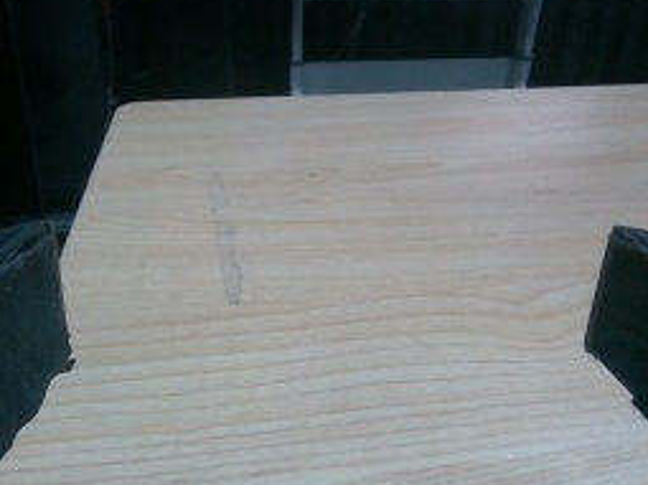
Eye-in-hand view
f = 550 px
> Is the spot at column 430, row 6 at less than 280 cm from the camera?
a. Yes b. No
a
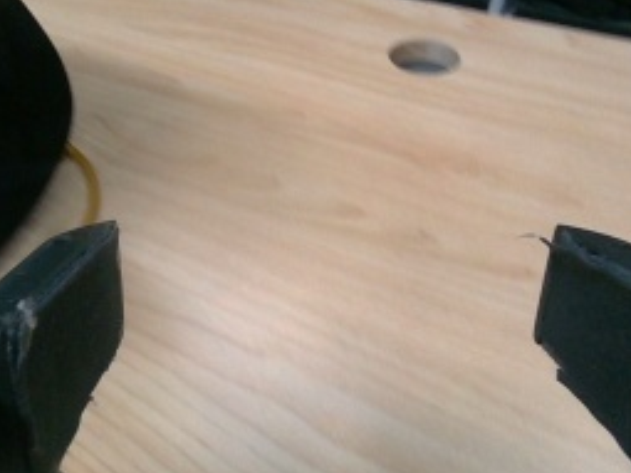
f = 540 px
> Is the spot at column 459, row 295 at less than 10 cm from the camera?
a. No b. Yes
a
